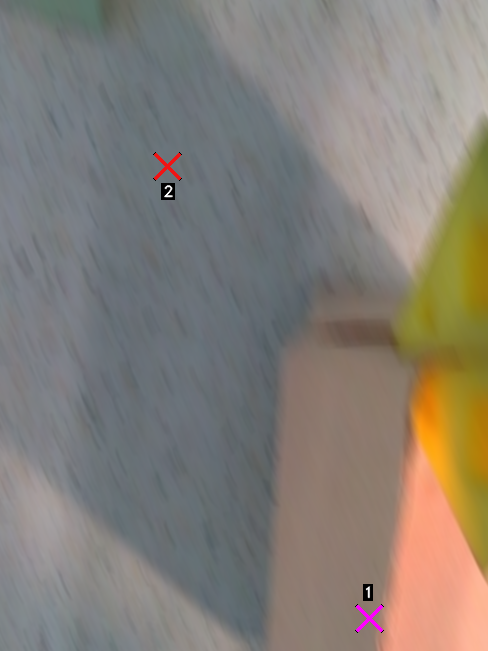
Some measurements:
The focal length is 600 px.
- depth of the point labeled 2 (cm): 20.8
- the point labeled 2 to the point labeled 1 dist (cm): 15.8
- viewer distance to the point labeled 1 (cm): 9.7
